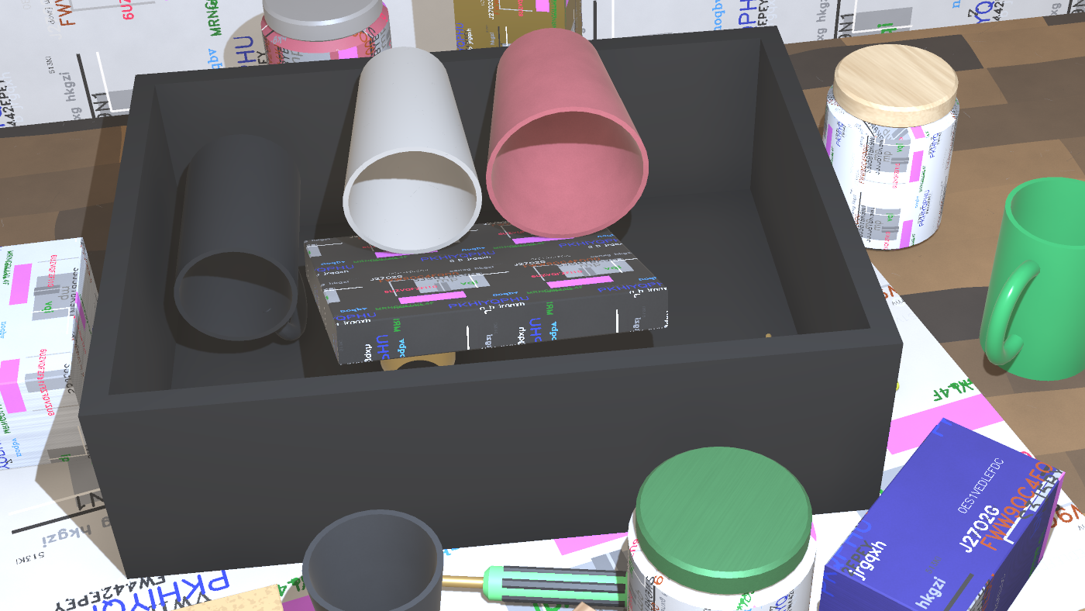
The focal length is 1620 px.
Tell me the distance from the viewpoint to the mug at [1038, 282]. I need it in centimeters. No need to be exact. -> 90 centimetres
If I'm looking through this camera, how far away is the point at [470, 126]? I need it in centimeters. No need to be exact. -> 103 centimetres
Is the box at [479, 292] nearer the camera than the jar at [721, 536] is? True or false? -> false
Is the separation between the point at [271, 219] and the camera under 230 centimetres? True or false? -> true
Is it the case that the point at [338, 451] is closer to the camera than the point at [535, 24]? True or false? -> true
